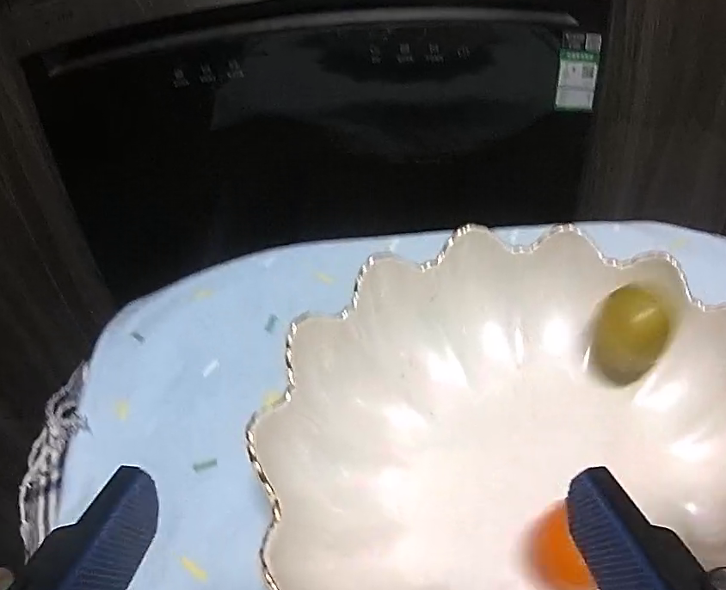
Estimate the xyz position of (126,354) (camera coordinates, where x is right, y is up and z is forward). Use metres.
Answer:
(-0.163, -0.040, 0.337)

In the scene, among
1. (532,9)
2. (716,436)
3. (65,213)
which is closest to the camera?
(716,436)

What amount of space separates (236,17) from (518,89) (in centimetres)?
27.8

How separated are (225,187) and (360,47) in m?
0.210

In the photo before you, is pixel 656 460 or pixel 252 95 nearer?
pixel 656 460

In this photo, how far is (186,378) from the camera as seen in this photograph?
0.321 m

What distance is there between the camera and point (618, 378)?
28.5 cm

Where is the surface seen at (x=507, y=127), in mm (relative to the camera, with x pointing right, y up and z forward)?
(148, 173, 512)

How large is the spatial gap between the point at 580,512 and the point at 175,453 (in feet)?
0.791

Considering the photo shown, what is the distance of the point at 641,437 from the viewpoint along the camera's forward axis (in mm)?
264

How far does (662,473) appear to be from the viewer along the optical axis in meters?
0.245

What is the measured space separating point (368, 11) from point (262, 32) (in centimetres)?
9.8

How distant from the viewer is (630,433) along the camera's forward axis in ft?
0.874

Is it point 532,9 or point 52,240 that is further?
point 52,240

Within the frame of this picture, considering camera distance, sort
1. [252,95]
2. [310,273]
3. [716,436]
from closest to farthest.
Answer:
1. [716,436]
2. [310,273]
3. [252,95]

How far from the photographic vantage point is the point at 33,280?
1.714 ft

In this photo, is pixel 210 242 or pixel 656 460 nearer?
pixel 656 460

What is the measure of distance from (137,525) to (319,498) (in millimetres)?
144

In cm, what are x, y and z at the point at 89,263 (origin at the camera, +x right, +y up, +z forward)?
(-34.6, 4.3, 60.6)

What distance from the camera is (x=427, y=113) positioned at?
0.502 m

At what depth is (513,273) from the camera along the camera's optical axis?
30.9cm

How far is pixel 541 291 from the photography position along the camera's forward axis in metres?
0.308

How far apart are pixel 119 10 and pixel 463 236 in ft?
1.248
